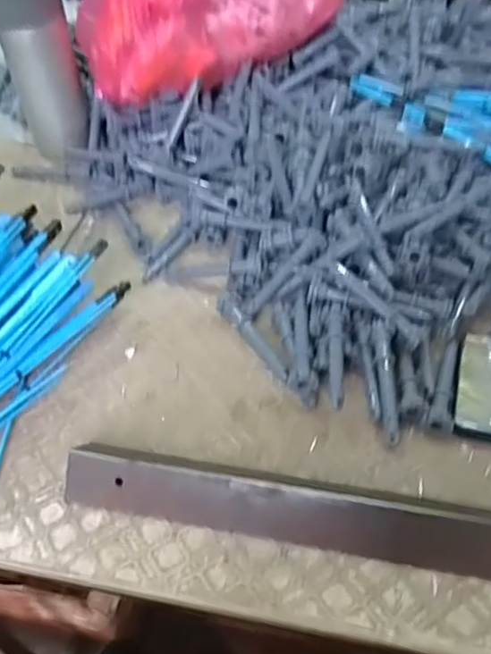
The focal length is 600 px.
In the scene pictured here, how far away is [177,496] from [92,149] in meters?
0.439

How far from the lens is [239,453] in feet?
1.358

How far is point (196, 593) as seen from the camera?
343 millimetres

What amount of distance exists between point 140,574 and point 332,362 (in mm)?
199

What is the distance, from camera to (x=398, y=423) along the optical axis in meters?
0.412

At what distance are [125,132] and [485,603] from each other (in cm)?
55.6

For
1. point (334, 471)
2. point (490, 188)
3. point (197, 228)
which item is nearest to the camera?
point (334, 471)

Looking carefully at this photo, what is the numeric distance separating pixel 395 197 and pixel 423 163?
0.120ft

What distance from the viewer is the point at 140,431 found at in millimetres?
432

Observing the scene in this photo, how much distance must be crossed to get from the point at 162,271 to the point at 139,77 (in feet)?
0.706

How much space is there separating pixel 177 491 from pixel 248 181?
302 mm

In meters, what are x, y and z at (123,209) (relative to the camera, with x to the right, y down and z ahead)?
(-0.119, -0.111, 0.608)

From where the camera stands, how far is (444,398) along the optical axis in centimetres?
42.3

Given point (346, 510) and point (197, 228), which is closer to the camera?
point (346, 510)

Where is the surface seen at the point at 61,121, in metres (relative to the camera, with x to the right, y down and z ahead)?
(-0.194, -0.212, 0.667)

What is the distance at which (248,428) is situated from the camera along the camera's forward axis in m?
0.429

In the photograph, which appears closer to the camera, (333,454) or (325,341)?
(333,454)

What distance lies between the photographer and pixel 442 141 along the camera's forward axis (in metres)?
0.564

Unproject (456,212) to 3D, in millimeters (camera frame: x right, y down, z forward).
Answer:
(171, -90, 506)

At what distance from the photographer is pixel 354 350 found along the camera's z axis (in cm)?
46.2

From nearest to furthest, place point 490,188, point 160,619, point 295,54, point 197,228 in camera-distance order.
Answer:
point 490,188 < point 197,228 < point 295,54 < point 160,619

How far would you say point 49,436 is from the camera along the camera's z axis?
1.417 ft

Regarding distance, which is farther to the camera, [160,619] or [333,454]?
[160,619]
